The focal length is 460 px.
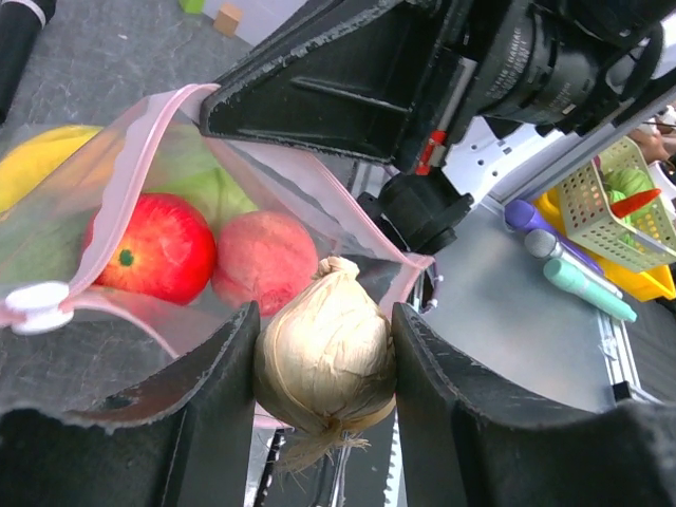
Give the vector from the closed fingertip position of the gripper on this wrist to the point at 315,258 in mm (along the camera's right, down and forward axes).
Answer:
(-11, -16, 137)

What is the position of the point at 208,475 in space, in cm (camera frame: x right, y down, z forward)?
(-2.3, 4.0, 8.0)

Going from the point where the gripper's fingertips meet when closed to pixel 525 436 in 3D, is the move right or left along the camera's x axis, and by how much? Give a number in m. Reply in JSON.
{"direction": "right", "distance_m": 0.023}

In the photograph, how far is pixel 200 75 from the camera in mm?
576

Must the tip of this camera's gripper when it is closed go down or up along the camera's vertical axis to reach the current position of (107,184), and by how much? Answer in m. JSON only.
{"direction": "up", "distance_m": 0.042}

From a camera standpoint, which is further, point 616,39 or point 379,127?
point 616,39

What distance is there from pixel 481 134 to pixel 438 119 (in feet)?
0.995

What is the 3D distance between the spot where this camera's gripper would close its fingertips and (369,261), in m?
0.089

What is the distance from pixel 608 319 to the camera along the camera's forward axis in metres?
0.817

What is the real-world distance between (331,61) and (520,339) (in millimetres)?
579

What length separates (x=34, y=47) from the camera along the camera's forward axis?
46.1 centimetres

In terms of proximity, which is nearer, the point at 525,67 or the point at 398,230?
the point at 525,67

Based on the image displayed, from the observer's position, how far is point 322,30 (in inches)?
6.20

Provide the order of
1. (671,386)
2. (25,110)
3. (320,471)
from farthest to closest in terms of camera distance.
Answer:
(671,386)
(25,110)
(320,471)

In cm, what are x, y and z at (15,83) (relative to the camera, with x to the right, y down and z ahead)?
(-29.2, -15.3, 40.7)

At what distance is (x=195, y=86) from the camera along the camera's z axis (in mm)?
153

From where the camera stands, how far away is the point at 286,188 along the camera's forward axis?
0.671ft

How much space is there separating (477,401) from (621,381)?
787mm

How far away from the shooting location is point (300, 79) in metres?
0.164

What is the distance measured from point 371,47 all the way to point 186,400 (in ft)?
0.482

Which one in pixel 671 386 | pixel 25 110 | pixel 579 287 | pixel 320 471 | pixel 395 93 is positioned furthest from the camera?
pixel 671 386

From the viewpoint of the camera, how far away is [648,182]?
822 mm

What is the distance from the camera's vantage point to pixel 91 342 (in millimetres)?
350

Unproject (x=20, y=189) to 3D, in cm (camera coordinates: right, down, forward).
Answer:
(-20.7, -4.2, 29.3)

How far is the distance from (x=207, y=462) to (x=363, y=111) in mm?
147

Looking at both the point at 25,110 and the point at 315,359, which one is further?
the point at 25,110

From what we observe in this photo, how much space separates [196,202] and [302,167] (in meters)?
0.125
